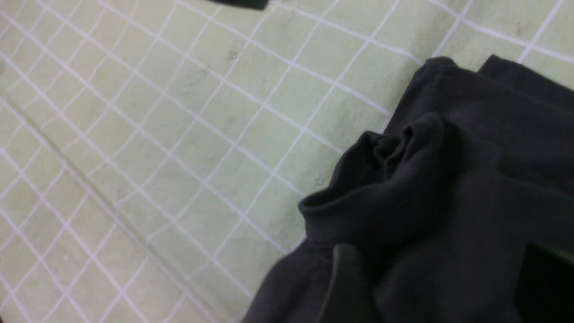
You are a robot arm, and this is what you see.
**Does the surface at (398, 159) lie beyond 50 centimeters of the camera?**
no

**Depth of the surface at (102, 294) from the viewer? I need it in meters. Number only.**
0.329

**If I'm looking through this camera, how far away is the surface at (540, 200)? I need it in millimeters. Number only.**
203

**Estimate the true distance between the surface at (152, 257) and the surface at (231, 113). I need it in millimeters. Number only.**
130

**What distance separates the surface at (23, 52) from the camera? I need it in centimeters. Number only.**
46.8

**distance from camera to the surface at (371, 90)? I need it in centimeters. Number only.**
29.0

